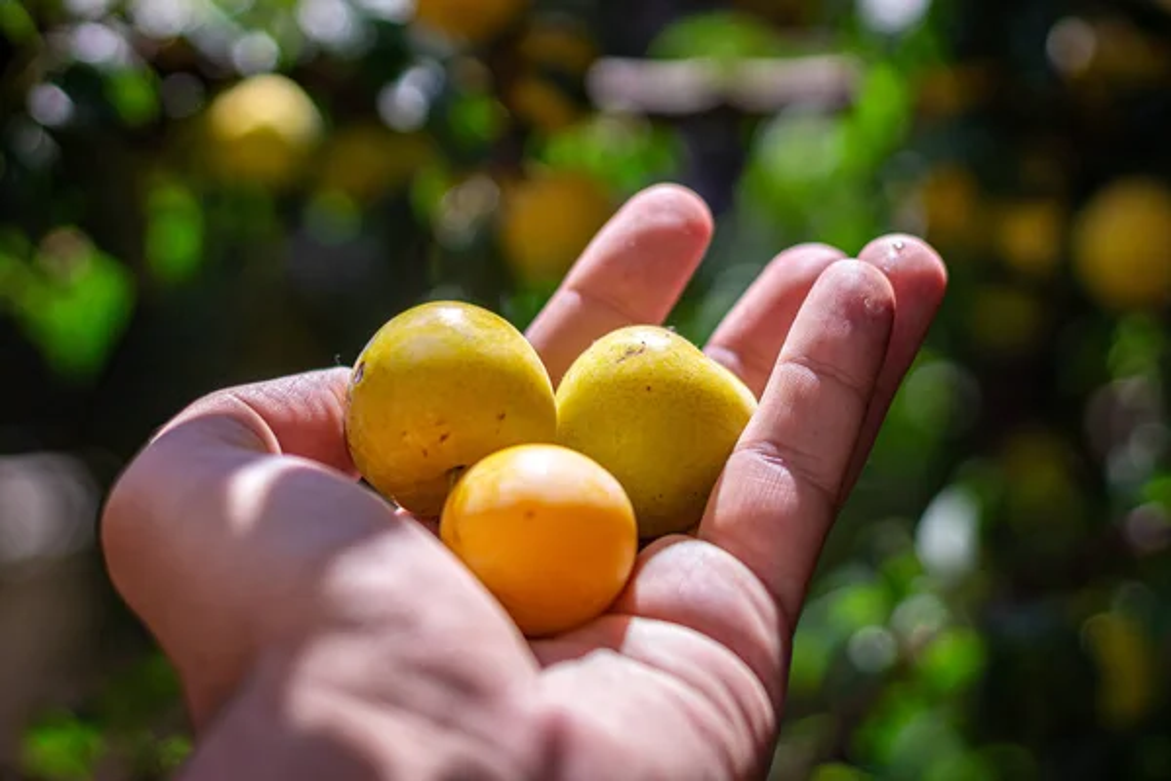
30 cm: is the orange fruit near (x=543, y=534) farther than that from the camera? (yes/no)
yes

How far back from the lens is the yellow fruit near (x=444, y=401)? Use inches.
16.0 in

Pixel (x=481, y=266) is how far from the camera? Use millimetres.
604 mm

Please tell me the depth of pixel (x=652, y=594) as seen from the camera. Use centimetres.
39.1 cm

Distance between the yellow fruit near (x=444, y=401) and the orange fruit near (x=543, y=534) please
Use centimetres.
4.1 cm

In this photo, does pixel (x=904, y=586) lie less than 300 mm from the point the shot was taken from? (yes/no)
no

